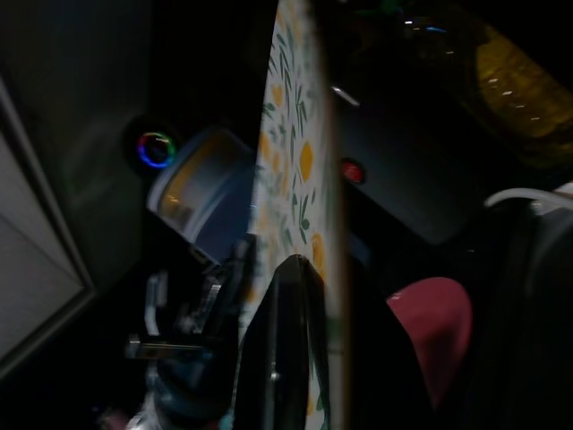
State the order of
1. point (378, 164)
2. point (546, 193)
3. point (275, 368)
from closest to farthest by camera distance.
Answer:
point (275, 368), point (546, 193), point (378, 164)

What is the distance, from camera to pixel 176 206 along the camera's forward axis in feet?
2.259

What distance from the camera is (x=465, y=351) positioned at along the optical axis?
0.305m

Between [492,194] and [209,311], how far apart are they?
38.1 cm

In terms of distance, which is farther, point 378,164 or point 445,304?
point 378,164

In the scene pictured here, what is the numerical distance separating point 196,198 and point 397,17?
44.6cm

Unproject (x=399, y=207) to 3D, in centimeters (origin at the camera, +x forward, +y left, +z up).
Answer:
(48.1, -14.7, 0.4)

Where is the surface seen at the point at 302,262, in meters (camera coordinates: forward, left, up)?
(0.099, -0.004, -0.014)

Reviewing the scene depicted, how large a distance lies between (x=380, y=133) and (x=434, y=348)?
0.816ft

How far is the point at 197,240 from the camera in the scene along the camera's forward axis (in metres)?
0.700

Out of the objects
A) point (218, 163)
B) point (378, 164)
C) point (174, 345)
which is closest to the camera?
point (174, 345)

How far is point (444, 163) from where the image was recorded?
0.448 metres

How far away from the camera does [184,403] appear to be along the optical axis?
0.751 feet

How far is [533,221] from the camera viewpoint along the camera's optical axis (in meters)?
0.396

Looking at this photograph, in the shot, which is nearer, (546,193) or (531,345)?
(531,345)

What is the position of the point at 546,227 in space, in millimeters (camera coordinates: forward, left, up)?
(378, -269, -18)

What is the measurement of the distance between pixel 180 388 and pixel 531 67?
1.390 feet

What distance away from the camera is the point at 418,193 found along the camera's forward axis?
45.4 cm

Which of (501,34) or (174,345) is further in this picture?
(501,34)

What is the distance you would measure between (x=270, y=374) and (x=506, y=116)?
17.49 inches

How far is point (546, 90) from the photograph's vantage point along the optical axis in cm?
36.6

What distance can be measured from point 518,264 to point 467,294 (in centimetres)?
6.0

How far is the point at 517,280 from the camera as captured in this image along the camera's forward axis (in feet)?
1.141
